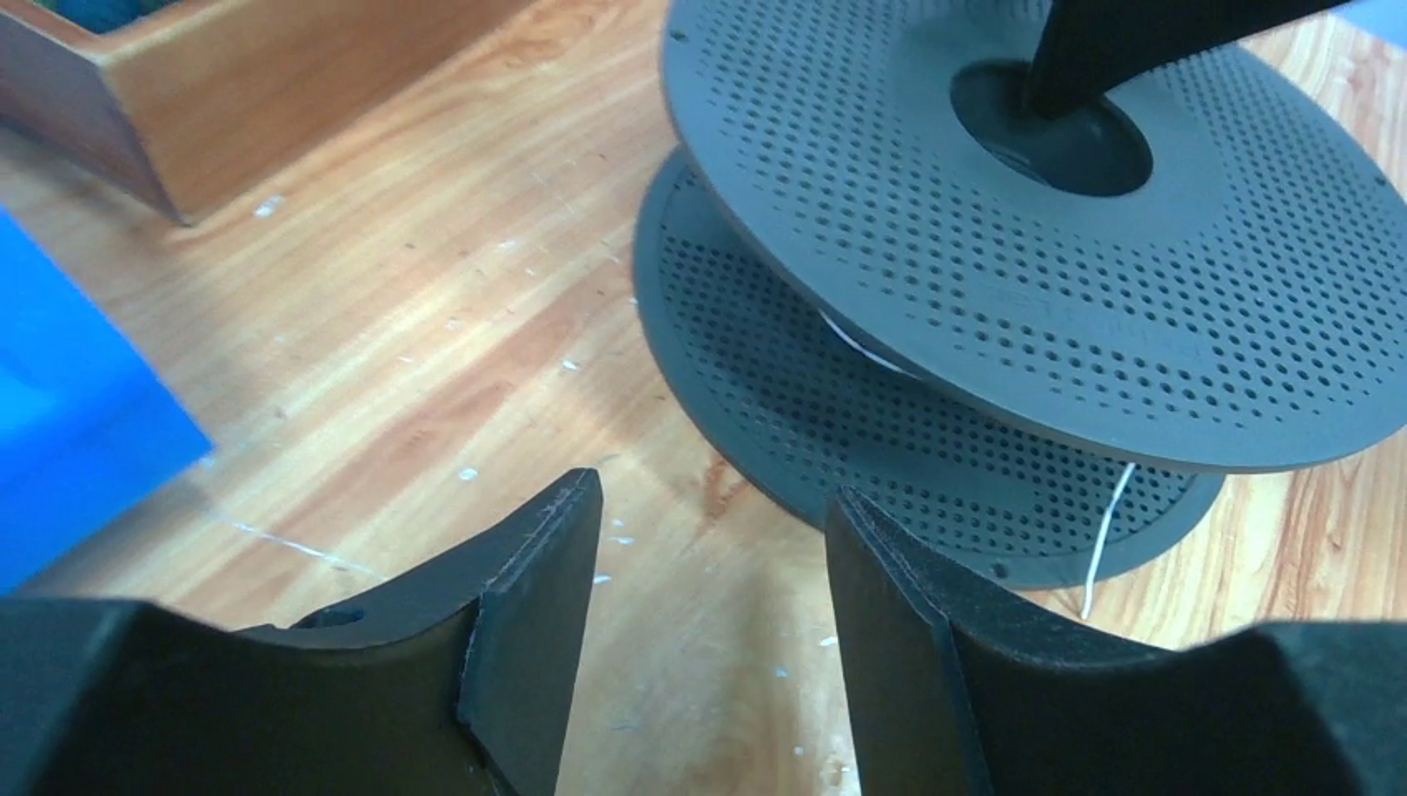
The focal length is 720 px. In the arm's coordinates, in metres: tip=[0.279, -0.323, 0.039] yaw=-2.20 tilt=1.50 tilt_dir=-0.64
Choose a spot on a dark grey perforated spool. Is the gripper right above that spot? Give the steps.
Dark grey perforated spool: pixel (818, 422)
Spot straight below the gripper: (694, 547)
Error right in the image ≈ 0.032 m
Error up in the image ≈ 0.037 m
Image right, in the arm's axes = (cos(yaw), sin(yaw)) = (cos(-2.20), sin(-2.20)) = (-0.589, -0.808)
Image up, in the arm's axes = (-sin(yaw), cos(yaw)) = (0.808, -0.589)
Move = error right × image right + error up × image up = 0.032 × (-0.589, -0.808) + 0.037 × (0.808, -0.589) = (0.011, -0.048) m
Goal = tip + move = (0.279, -0.323) + (0.011, -0.048) = (0.290, -0.371) m
Length of the move = √(0.011² + (-0.048)²) = 0.049 m
Lined up (within 0.02 m)? 0.049 ≥ 0.02, so no
